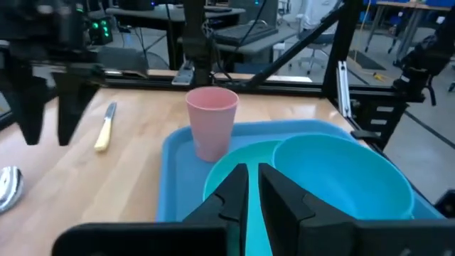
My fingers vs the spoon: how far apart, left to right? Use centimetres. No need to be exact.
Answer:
left 30cm
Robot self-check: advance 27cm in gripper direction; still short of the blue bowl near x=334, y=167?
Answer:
no
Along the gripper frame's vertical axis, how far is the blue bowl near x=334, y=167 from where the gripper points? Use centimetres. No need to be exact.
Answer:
down 10cm
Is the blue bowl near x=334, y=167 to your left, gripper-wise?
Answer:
no
